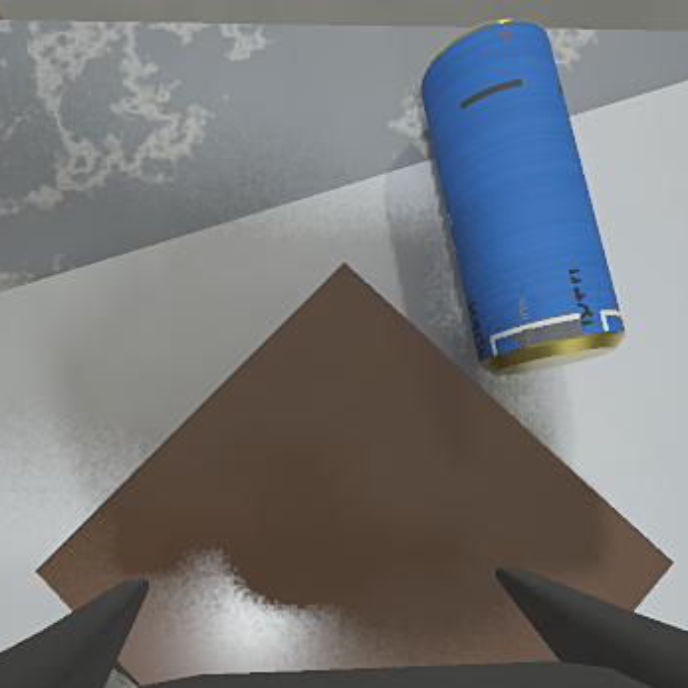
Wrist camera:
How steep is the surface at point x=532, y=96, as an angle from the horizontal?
6°
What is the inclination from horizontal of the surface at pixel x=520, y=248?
30°
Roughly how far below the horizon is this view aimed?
76°
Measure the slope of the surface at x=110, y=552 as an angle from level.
0°
